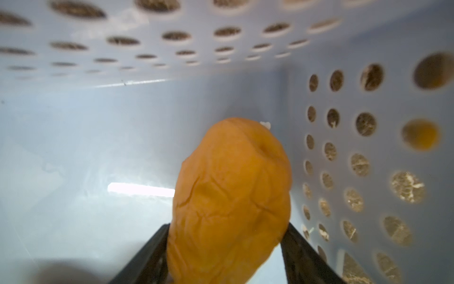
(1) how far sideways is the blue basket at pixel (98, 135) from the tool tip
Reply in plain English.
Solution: The off-center distance of the blue basket at pixel (98, 135) from the gripper centerline is 8.1 centimeters to the left.
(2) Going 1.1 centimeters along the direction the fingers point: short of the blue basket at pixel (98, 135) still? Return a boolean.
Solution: true
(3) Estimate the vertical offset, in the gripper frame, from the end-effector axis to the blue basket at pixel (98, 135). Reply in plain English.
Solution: Measured in the wrist cam image, the blue basket at pixel (98, 135)'s vertical distance from the end effector's aim line is 4.7 centimeters up.
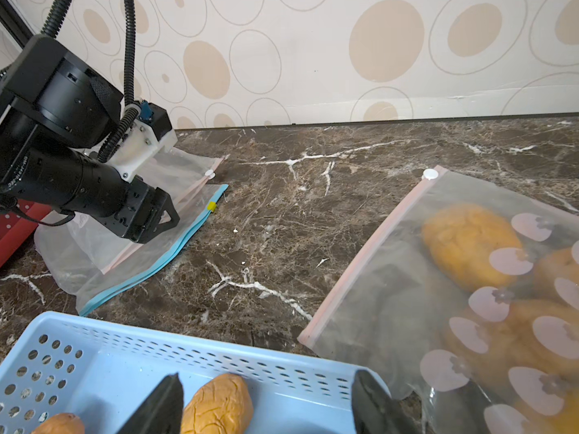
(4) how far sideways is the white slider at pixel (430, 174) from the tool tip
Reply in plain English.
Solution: The off-center distance of the white slider at pixel (430, 174) from the gripper centerline is 18.9 centimeters to the right.
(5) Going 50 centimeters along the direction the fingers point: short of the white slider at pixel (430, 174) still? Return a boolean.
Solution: false
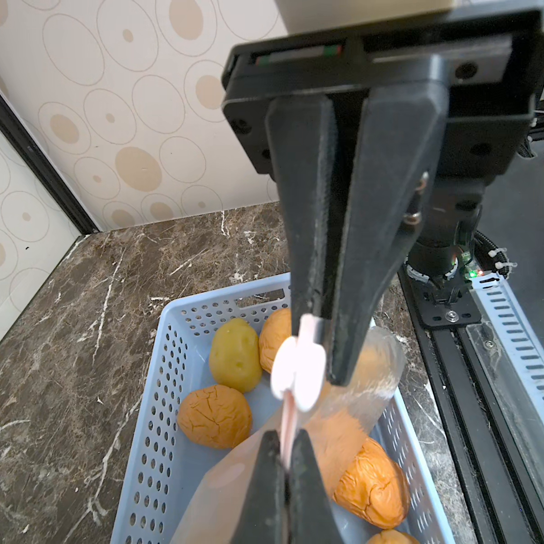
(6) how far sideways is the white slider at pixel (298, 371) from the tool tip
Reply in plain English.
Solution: The off-center distance of the white slider at pixel (298, 371) from the gripper centerline is 0.4 centimeters to the right.
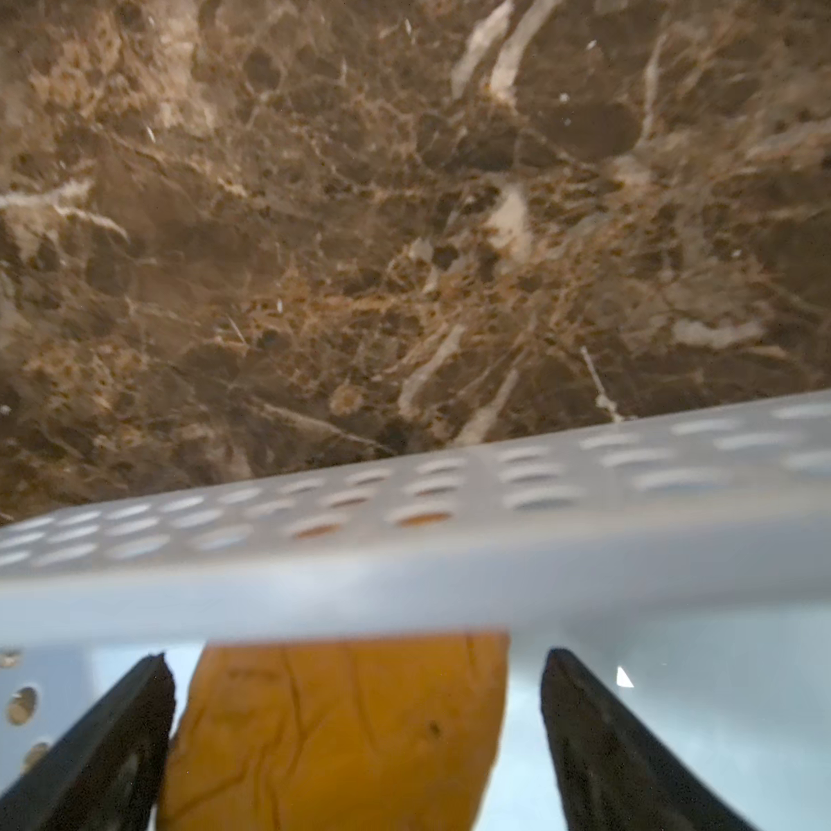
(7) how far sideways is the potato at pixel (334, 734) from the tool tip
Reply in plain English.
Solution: The off-center distance of the potato at pixel (334, 734) from the gripper centerline is 0.4 centimeters to the left.
